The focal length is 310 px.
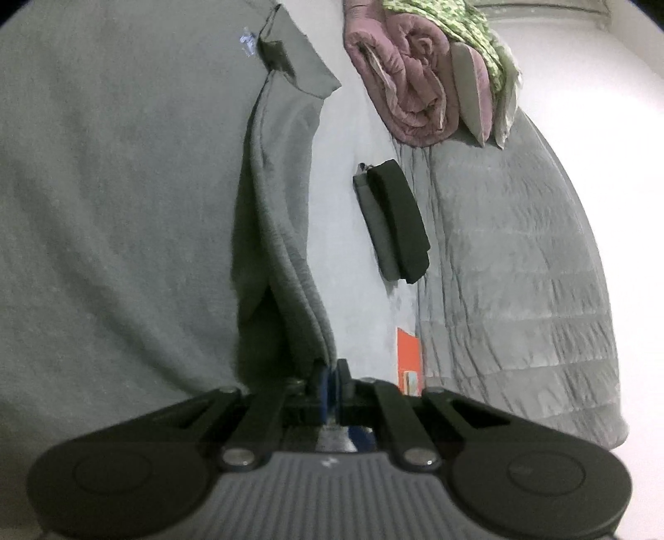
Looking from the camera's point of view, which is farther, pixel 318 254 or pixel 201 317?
pixel 318 254

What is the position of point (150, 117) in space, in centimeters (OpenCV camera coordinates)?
(-10.2, -10.0, 13.4)

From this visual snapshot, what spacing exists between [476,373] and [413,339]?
19.0cm

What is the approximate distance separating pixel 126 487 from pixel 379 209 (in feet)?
1.642

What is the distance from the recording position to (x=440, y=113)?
843mm

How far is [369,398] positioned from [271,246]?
0.407 feet

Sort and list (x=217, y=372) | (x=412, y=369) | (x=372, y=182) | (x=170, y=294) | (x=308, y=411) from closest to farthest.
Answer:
(x=308, y=411) → (x=170, y=294) → (x=217, y=372) → (x=372, y=182) → (x=412, y=369)

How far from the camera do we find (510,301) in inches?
28.27

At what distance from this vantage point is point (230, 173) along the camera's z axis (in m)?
0.195

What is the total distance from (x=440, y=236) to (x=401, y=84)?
484 millimetres

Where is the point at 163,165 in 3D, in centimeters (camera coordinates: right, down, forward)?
(-9.1, -7.0, 14.1)

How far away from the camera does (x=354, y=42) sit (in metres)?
0.637

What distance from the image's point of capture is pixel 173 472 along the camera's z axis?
0.047 m

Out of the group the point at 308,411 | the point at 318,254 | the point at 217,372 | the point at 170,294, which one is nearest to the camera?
the point at 308,411

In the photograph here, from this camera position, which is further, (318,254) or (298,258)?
(318,254)

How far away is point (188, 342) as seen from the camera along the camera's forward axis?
0.468ft

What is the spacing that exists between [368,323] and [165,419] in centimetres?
37.6

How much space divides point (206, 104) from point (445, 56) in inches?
34.64

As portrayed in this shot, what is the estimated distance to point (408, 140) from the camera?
3.165 ft

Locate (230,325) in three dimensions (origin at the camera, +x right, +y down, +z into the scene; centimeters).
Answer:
(-5.7, 1.8, 17.2)

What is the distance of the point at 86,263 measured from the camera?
95 mm

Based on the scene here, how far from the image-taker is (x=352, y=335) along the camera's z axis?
36.9cm

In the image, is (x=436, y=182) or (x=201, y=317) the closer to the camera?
(x=201, y=317)
